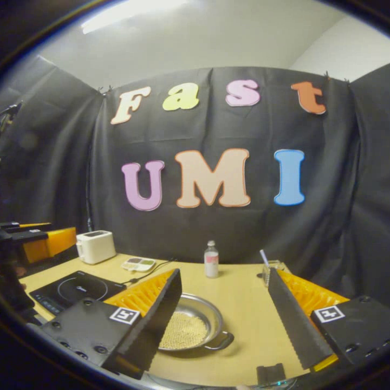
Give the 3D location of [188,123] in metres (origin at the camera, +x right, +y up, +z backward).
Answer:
(-0.047, 0.440, -0.881)

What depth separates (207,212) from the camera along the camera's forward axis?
87.6 cm

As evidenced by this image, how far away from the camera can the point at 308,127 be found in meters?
0.720

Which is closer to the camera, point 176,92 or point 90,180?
point 176,92

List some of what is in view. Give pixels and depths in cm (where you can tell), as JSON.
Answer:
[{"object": "cooktop", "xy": [76, 289]}, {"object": "loop handle", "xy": [224, 341]}, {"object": "pot", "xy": [195, 325], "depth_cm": 37.8}]

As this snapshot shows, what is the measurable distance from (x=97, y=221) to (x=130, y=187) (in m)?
0.382

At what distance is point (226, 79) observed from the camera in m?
0.832

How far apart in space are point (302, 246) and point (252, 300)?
0.463 m

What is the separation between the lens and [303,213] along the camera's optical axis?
74.0 cm

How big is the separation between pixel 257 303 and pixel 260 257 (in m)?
0.391

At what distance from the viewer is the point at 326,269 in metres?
0.712

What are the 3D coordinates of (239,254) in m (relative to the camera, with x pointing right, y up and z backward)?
(0.226, -0.358, -0.847)

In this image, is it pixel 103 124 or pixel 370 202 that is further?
pixel 103 124

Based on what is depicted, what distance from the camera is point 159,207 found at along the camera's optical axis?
3.074 feet

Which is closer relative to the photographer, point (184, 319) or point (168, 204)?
point (184, 319)

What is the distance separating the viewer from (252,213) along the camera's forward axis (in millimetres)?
820

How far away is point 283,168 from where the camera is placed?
0.764m

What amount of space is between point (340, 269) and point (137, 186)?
1.291 metres
